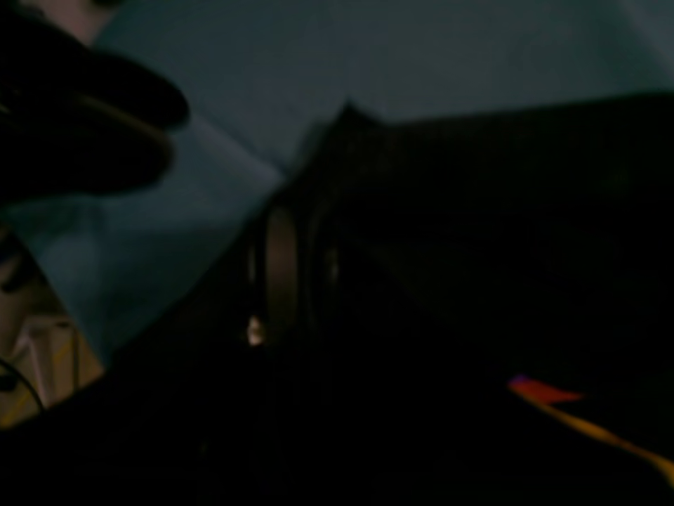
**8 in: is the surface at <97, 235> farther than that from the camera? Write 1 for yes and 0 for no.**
1

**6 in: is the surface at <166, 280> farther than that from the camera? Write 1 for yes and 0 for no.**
1

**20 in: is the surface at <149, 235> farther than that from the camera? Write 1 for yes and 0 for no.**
0

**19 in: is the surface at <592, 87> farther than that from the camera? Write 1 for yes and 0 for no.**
0

